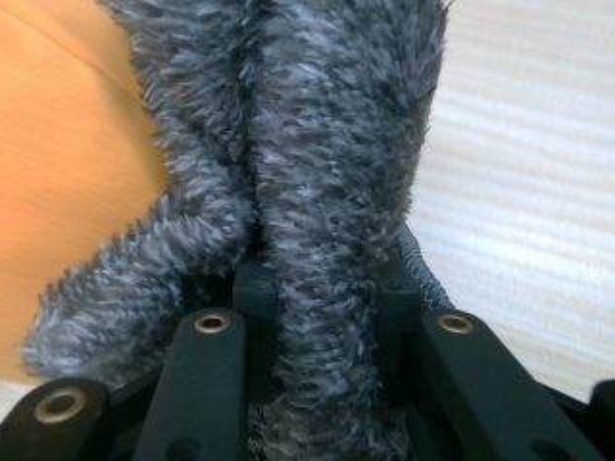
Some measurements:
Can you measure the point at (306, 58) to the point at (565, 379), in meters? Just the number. 0.138
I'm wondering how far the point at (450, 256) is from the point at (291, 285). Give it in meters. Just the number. 0.103
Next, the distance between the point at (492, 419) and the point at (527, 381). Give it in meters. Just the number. 0.011
